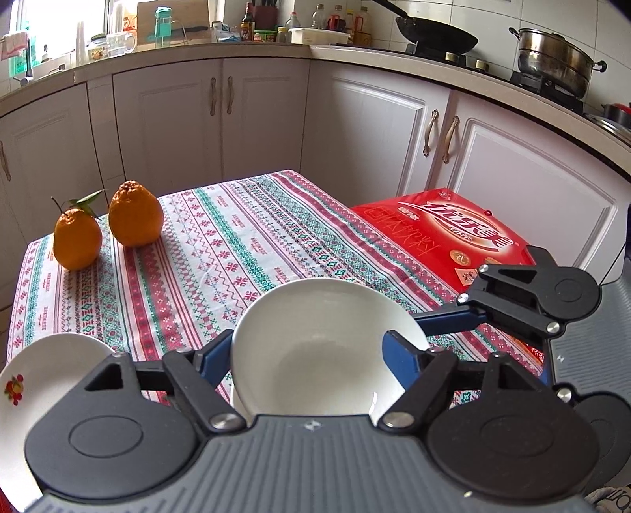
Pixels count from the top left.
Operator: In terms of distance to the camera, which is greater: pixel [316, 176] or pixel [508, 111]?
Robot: pixel [316, 176]
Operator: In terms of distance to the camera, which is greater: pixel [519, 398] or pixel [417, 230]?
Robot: pixel [417, 230]
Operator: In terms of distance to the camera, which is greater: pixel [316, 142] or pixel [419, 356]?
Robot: pixel [316, 142]
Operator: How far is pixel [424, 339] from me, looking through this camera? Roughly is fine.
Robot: Close to 6 inches.
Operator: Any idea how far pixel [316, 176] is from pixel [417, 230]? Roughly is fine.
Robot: roughly 33 inches
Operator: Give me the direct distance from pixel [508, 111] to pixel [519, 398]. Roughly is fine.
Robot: The distance is about 30 inches.
